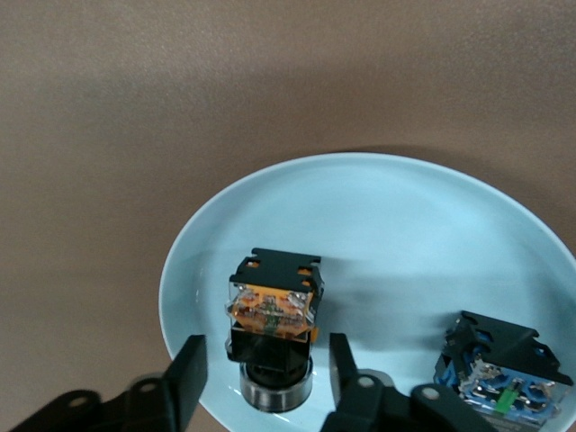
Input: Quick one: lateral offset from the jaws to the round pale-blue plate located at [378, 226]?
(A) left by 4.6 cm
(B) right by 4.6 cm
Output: B
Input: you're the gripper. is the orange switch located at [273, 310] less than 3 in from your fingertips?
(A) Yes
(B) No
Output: A
